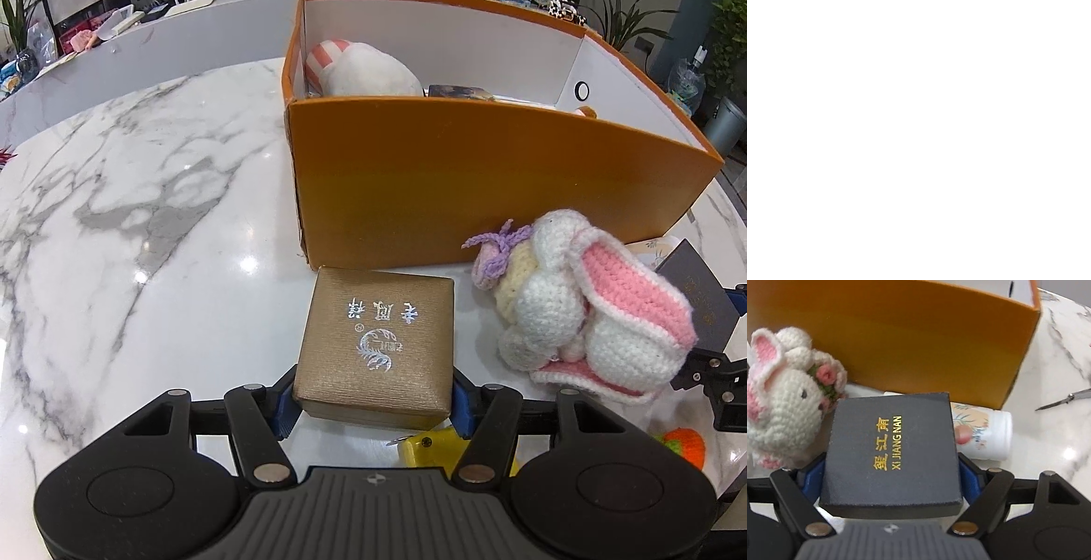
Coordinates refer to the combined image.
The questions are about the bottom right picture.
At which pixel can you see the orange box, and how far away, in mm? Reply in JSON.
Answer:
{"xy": [884, 340], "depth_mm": 178}

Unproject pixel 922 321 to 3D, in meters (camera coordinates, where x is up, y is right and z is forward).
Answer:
(0.065, 0.003, 0.154)

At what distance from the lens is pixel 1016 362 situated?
0.159 metres

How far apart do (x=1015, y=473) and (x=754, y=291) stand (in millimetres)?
282

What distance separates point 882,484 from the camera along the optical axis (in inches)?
4.25

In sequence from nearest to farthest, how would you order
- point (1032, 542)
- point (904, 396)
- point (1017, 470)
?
point (1032, 542)
point (904, 396)
point (1017, 470)

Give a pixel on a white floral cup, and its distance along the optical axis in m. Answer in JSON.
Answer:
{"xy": [983, 431], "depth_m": 0.185}

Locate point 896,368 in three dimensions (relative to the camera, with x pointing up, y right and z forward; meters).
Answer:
(0.042, -0.018, 0.200)

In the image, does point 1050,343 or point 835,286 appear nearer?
point 835,286

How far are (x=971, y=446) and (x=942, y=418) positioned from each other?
6.7cm

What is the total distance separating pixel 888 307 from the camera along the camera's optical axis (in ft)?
0.501

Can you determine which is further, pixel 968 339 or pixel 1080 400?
pixel 1080 400

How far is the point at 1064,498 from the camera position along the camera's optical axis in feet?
0.249

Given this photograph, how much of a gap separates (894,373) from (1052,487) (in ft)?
0.512

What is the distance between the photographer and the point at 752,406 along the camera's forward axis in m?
0.119

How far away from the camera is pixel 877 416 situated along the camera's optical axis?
5.11 inches

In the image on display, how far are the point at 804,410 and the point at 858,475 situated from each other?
0.190 ft

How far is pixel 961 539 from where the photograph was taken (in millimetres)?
55

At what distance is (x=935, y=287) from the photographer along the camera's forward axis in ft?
0.434
